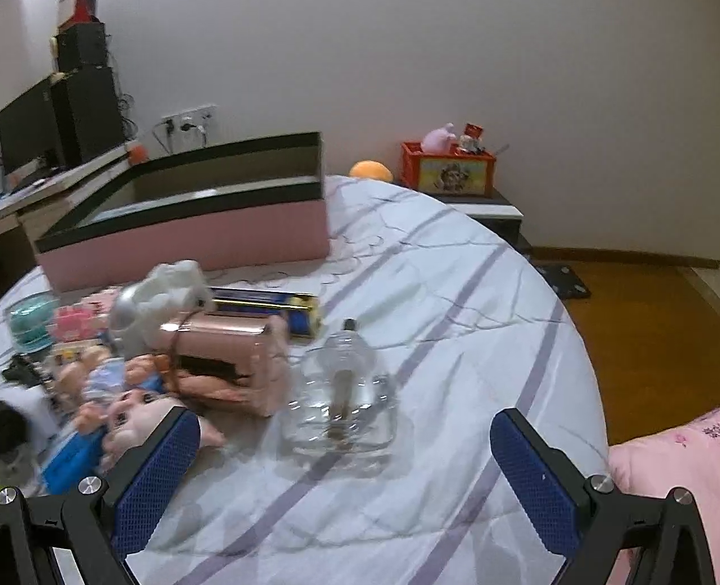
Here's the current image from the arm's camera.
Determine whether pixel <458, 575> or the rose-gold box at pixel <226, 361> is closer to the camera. Pixel <458, 575>
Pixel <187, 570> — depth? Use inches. 3.3 inches
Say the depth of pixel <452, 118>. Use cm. 125.1 centimeters
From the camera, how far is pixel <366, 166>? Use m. 1.100 meters
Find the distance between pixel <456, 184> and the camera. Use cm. 119.3 centimeters
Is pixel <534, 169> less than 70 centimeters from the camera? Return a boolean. False
